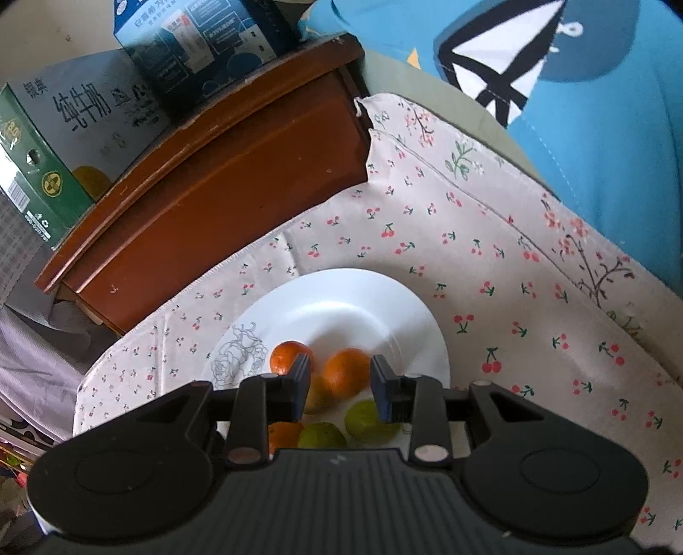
Which sits further from the lens, the spot at pixel [90, 420] or the spot at pixel [564, 354]? The spot at pixel [90, 420].
Estimate, in the real 3D scene, the distance from the spot at pixel [574, 488] to the spot at pixel [513, 109]. 14.1 centimeters.
Need depth of the spot at pixel [191, 39] from the camera. 33.8 centimeters.
Which is further off, the spot at pixel [574, 488] or the spot at pixel [386, 402]? The spot at pixel [386, 402].
How far apart, point to point, are the spot at pixel [191, 39] and the spot at pixel [550, 178]? 51.1 centimeters.
Distance, the spot at pixel [386, 402] to the spot at pixel [564, 354]? 13.3 centimeters.
depth from camera for the spot at pixel [513, 109] 10.9 centimeters.
